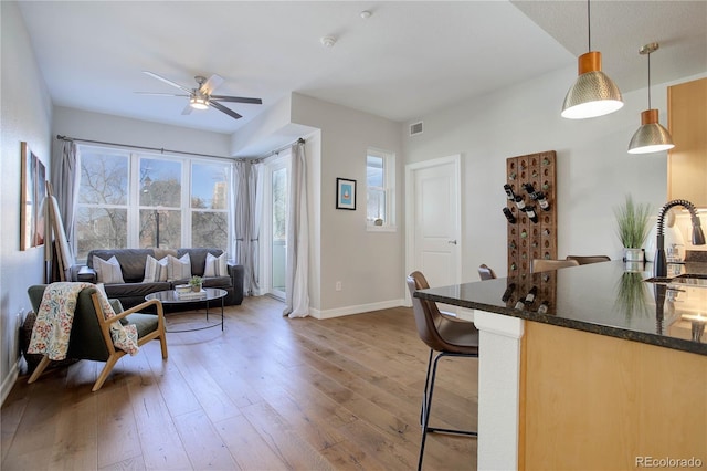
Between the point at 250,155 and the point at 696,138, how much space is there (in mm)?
5777

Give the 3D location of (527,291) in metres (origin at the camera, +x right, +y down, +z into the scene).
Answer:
(0.63, 0.20, 1.24)

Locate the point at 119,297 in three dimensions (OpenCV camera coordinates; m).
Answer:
(-3.03, 0.81, 4.43)

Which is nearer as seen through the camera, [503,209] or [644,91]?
[644,91]

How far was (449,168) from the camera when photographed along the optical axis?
4742mm

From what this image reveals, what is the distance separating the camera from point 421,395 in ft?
7.76

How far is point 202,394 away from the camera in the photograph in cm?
238

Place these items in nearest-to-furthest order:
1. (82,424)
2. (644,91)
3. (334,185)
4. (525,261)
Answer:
(82,424) → (644,91) → (525,261) → (334,185)

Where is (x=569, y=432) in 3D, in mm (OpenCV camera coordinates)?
(572, 522, 904)

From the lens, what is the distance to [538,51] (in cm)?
326

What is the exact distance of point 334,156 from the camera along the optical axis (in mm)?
4691

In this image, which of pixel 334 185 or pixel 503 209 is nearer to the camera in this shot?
pixel 503 209

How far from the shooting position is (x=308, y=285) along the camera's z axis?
4.72 meters

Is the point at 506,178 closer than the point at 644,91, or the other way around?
the point at 644,91

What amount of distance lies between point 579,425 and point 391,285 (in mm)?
4410

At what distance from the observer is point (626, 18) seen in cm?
203

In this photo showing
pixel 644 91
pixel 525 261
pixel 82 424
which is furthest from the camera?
pixel 525 261

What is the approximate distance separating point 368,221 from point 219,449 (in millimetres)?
3743

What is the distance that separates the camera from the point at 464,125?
14.8ft

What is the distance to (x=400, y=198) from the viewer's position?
540cm

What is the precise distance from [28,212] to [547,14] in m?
4.16

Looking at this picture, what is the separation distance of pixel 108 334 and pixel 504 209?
153 inches

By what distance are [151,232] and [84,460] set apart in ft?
15.1
